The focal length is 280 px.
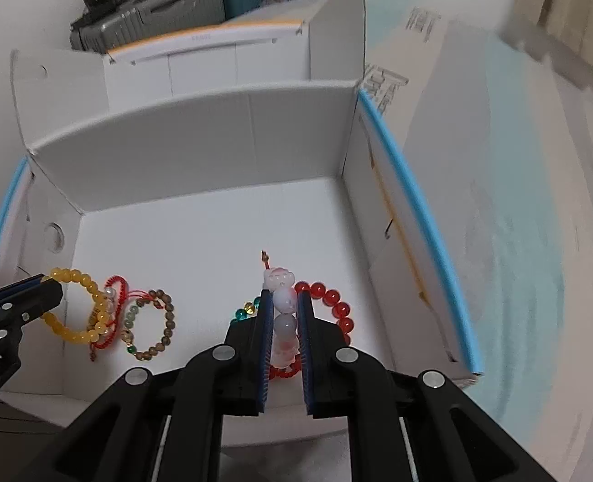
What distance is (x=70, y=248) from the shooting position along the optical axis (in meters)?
0.250

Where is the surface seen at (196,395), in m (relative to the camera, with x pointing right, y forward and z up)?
(-0.025, 0.061, -0.040)

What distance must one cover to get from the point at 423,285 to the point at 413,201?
51 mm

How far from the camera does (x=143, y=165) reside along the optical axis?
0.802 feet

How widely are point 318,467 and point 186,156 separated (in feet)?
1.019

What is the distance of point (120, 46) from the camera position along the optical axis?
46.0 centimetres

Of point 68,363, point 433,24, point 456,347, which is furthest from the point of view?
point 433,24

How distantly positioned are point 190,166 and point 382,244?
0.644ft

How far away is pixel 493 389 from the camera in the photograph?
0.201 metres

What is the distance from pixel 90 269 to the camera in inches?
9.81

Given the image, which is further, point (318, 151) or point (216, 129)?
point (318, 151)

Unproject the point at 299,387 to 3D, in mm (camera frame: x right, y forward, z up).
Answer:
(3, 209, -120)

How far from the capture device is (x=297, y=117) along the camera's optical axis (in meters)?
0.233

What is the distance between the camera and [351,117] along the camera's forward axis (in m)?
0.236

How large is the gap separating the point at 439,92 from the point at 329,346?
544 mm

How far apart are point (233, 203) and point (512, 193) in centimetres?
38.6

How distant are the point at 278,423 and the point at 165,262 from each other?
201 millimetres

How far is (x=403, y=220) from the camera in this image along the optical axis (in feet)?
0.577

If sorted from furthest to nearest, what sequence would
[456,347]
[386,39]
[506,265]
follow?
1. [386,39]
2. [506,265]
3. [456,347]

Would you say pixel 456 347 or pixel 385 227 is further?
pixel 385 227

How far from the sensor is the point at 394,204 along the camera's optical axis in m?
0.185

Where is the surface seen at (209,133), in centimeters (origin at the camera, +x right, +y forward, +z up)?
(-7.8, 23.0, 9.6)

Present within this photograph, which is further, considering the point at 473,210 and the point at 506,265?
the point at 473,210
